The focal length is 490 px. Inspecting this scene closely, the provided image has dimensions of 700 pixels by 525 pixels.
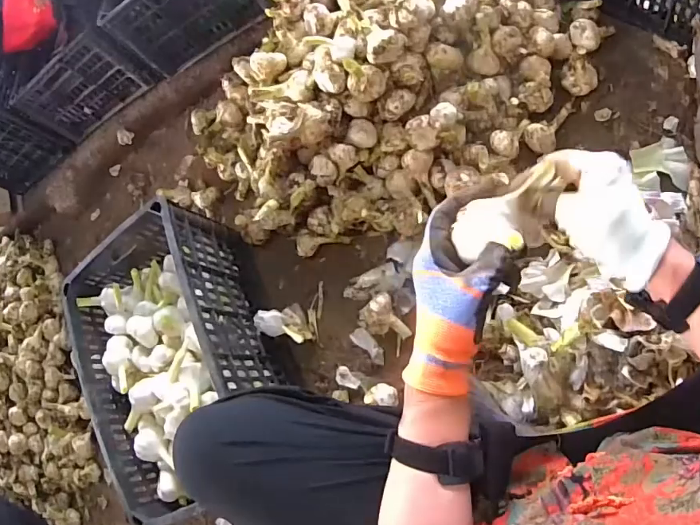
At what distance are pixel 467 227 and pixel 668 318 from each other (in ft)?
0.581

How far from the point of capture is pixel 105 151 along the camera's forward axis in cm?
101.5

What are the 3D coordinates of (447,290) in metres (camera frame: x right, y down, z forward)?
(0.073, 0.021, 0.366)

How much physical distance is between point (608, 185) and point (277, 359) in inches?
23.65

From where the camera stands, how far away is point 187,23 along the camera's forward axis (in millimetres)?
803

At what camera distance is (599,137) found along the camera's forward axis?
680 mm

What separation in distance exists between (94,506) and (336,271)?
86.1 centimetres

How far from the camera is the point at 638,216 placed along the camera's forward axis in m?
0.315

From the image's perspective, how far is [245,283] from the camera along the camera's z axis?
83.9 centimetres

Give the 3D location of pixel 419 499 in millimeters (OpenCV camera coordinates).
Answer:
(46, 184, 348)

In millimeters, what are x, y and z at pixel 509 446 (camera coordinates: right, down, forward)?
(132, 162, 391)

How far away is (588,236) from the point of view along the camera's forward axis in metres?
0.328

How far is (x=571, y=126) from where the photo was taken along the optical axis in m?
0.690

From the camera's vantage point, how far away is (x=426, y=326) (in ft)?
1.245

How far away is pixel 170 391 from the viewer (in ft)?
2.148

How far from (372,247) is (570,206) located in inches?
18.54

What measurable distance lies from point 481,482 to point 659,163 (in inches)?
22.06
